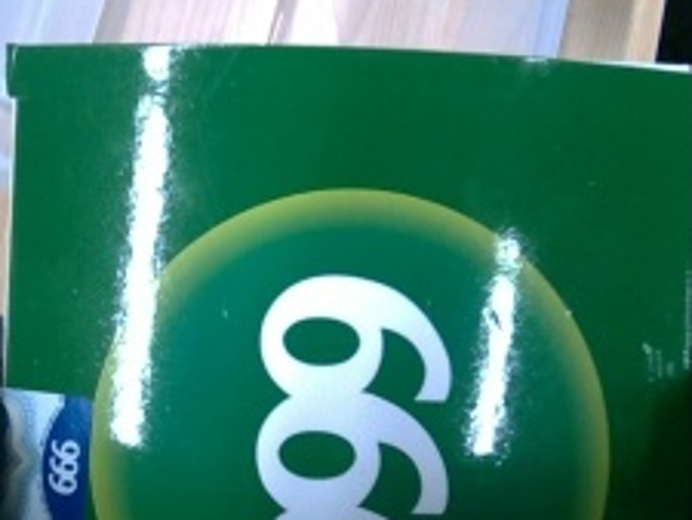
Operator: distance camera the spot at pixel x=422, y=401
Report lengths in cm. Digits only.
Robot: 7.2
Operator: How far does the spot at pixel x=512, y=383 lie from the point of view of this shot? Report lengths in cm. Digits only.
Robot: 7.4
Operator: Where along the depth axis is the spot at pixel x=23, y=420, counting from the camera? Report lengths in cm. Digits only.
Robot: 6.9
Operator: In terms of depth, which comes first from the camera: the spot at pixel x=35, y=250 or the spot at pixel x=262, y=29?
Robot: spot at pixel x=35, y=250
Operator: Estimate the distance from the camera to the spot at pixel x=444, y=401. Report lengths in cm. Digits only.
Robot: 7.2
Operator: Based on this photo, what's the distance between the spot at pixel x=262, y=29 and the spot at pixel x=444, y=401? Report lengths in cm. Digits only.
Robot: 26.3
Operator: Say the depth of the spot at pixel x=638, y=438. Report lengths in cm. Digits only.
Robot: 7.6
